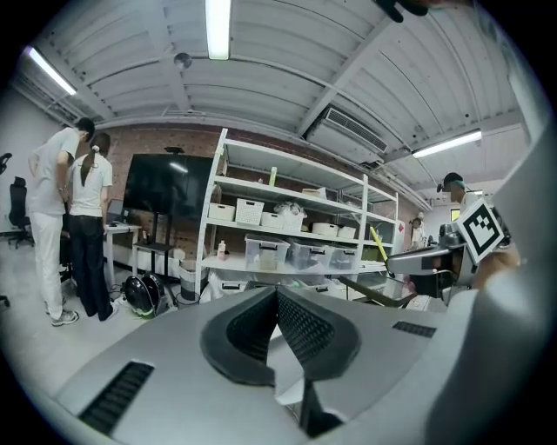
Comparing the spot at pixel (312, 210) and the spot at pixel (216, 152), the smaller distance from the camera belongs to the spot at pixel (216, 152).
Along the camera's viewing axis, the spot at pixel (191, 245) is 1.73 m out.
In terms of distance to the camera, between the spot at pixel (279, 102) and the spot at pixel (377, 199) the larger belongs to the spot at pixel (377, 199).
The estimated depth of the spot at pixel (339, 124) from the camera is 1.51 m.
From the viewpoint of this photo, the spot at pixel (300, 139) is 1.98 m away.
